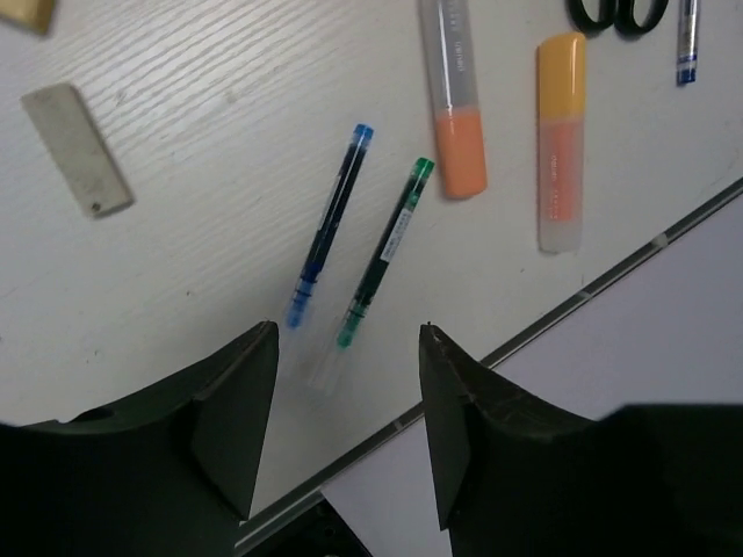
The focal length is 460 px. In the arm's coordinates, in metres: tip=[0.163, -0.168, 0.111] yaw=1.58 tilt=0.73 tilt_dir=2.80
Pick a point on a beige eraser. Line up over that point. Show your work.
Beige eraser: pixel (55, 109)
Going straight down, the gripper lands at: (301, 279)
Error right in the image ~ -0.103 m
Error up in the image ~ 0.081 m
Image right, in the arm's axes = (cos(yaw), sin(yaw)) = (cos(1.58), sin(1.58)) = (-0.009, 1.000)
Image up, in the arm's axes = (-sin(yaw), cos(yaw)) = (-1.000, -0.009)
Move = error right * image right + error up * image up = -0.103 * (-0.009, 1.000) + 0.081 * (-1.000, -0.009) = (-0.080, -0.104) m
Target = tip + move = (0.163, -0.168) + (-0.080, -0.104) = (0.083, -0.272) m
Distance to move = sqrt((-0.080)**2 + (-0.104)**2) = 0.131 m
Lined up before the move (within 0.02 m)? 0.131 >= 0.02, so no
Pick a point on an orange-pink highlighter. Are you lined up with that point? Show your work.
Orange-pink highlighter: pixel (447, 37)
Going straight down, the gripper lands at: (301, 279)
Error right in the image ~ 0.075 m
Error up in the image ~ 0.120 m
Image right, in the arm's axes = (cos(yaw), sin(yaw)) = (cos(1.58), sin(1.58)) = (-0.009, 1.000)
Image up, in the arm's axes = (-sin(yaw), cos(yaw)) = (-1.000, -0.009)
Move = error right * image right + error up * image up = 0.075 * (-0.009, 1.000) + 0.120 * (-1.000, -0.009) = (-0.121, 0.074) m
Target = tip + move = (0.163, -0.168) + (-0.121, 0.074) = (0.042, -0.094) m
Distance to move = sqrt((-0.121)**2 + 0.074**2) = 0.142 m
Lined up (within 0.02 m)? 0.142 >= 0.02, so no
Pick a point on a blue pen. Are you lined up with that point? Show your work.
Blue pen: pixel (362, 134)
Going straight down, the gripper lands at: (301, 279)
Error right in the image ~ 0.034 m
Error up in the image ~ 0.074 m
Image right, in the arm's axes = (cos(yaw), sin(yaw)) = (cos(1.58), sin(1.58)) = (-0.009, 1.000)
Image up, in the arm's axes = (-sin(yaw), cos(yaw)) = (-1.000, -0.009)
Move = error right * image right + error up * image up = 0.034 * (-0.009, 1.000) + 0.074 * (-1.000, -0.009) = (-0.074, 0.033) m
Target = tip + move = (0.163, -0.168) + (-0.074, 0.033) = (0.089, -0.135) m
Distance to move = sqrt((-0.074)**2 + 0.033**2) = 0.081 m
Lined up (within 0.02 m)? 0.081 >= 0.02, so no
